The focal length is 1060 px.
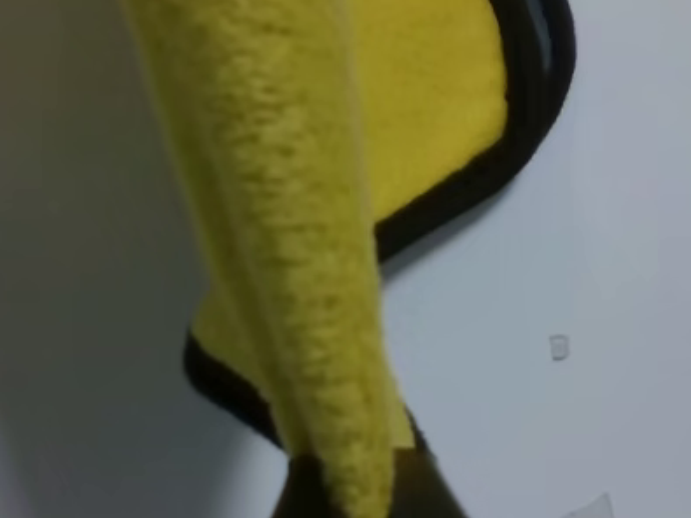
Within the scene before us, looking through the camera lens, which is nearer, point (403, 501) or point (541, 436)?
point (403, 501)

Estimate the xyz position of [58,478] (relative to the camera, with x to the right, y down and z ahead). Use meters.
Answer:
(-0.066, 0.050, 0.244)

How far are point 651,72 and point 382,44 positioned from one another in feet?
0.343

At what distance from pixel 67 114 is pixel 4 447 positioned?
78 millimetres

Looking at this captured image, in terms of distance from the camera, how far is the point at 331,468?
4.19 inches

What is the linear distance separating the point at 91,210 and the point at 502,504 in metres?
0.135

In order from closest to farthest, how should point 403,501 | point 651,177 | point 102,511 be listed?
1. point 403,501
2. point 102,511
3. point 651,177

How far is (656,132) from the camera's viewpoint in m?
0.324

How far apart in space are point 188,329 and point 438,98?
85 mm

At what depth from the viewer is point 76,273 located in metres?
0.250

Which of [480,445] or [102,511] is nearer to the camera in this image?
[102,511]

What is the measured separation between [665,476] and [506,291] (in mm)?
75

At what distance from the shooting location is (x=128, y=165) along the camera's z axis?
0.842 ft

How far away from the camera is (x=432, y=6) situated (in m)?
0.268

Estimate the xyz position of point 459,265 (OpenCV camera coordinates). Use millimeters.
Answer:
(31, 2, 292)

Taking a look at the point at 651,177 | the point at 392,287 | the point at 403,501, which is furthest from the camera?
the point at 651,177

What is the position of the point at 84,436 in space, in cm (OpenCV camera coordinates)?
(-6.1, 4.1, 24.7)

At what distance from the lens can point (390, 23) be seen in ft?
0.862

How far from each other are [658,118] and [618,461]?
0.103m

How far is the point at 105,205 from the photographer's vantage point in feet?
0.833

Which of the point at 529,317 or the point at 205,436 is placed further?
the point at 529,317

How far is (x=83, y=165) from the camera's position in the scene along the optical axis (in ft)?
0.828

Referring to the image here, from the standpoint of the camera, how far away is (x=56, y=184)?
250 mm
